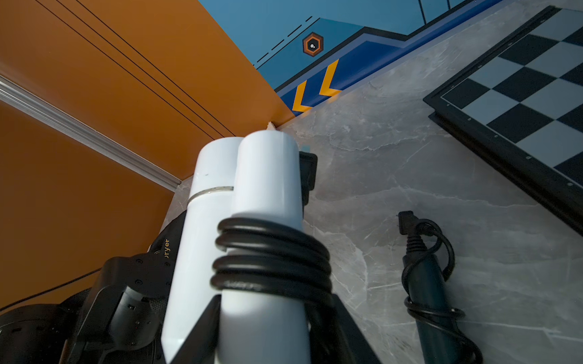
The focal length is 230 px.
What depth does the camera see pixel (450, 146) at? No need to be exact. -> Roughly 32 cm from the viewpoint.
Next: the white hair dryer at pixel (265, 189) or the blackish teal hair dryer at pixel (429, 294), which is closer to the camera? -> The white hair dryer is closest.
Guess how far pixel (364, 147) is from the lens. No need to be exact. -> The camera is 41 cm from pixel (364, 147).
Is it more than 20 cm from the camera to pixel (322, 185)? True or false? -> True
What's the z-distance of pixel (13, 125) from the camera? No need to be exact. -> Approximately 59 cm.
